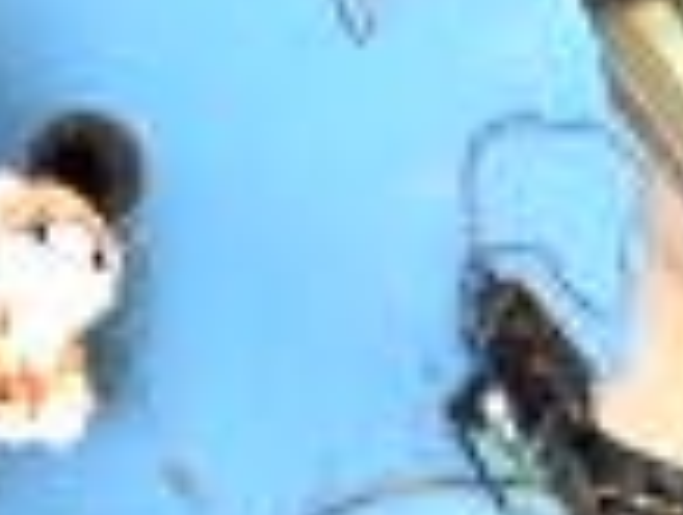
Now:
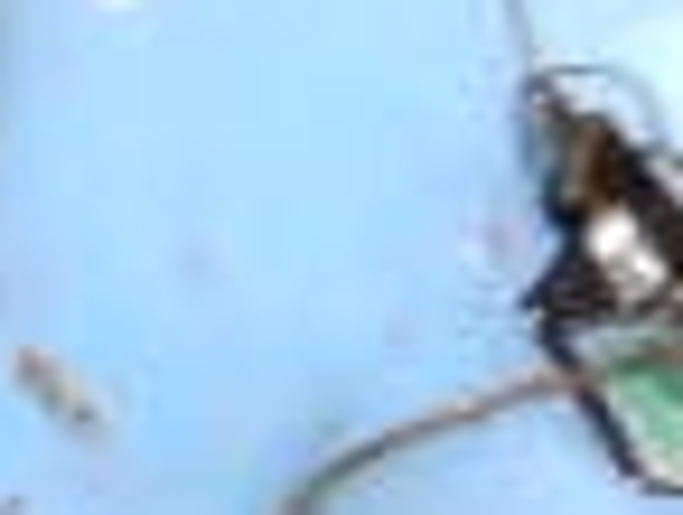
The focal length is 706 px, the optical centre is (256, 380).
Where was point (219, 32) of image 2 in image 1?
[279, 247]
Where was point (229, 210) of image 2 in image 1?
[279, 366]
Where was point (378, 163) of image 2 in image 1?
[369, 324]
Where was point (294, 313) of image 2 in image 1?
[312, 424]
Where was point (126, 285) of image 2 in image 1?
[220, 416]
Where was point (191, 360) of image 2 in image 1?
[254, 456]
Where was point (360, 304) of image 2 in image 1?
[350, 415]
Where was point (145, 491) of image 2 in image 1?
out of view
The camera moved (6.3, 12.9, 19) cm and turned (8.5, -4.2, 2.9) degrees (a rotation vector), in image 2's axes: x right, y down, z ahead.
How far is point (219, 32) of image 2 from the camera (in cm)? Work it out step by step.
Same point in image 1: (279, 247)
Lens distortion: too large to triangulate
Estimated depth ≈ 28.5 cm
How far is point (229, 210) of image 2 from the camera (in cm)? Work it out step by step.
Same point in image 1: (279, 366)
Lens distortion: small
With the camera's turn undone = (279, 366) rotated by (-8.5, 4.2, -2.9) degrees = (333, 469)
Disparity in y = 469 − 210 = 259 px
Pixels from centre = 469 − 380 = 89 px
Depth = (focal length × move down − pixels from centre × move ahead) ÷ disparity = (706 × 12.9 − 89 × 19) ÷ 259 = (9107.4 − 1691) ÷ 259 = 7416.4 ÷ 259 = 28.6 cm
